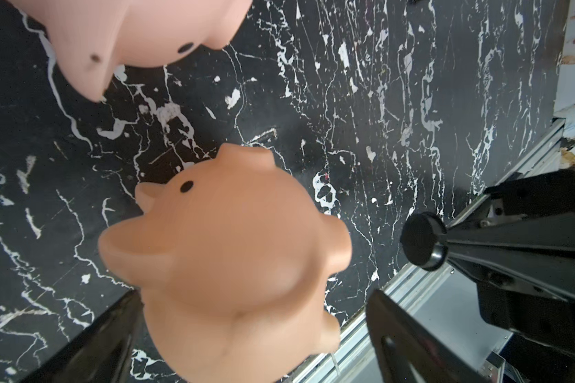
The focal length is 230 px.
In this wrist-cam shot, is the tan-pink bank at (230,252) on the left or the right side of the fingers? Answer: Left.
Along the approach axis, how far is the tan-pink bank at (230,252) ahead of the jaws, in metres? Answer: 0.01 metres.
